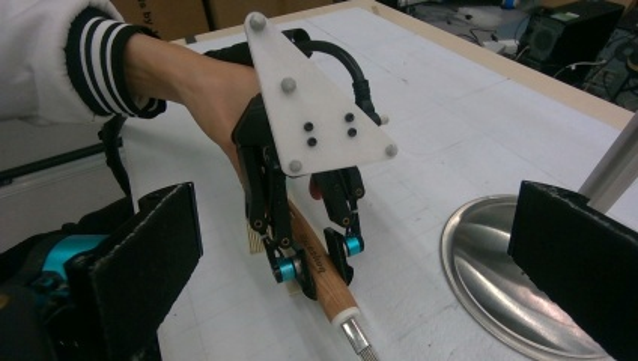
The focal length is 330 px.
Query: Can you estimate how far pixel 367,271 is from pixel 17,241 in centimeters? Roughly is fine.
Result: 135 centimeters.
Query: Depth of pixel 24,75 from the viewer in centimeters? Roughly is fine.
Result: 24 centimeters.
Query: In this picture, how far from the camera is pixel 17,241 in centimeters? Roughly is fine.
Result: 109 centimeters.
Query: how much behind pixel 367,271 is pixel 559,63
Use centimeters. Roughly is fine.
Result: 119 centimeters.
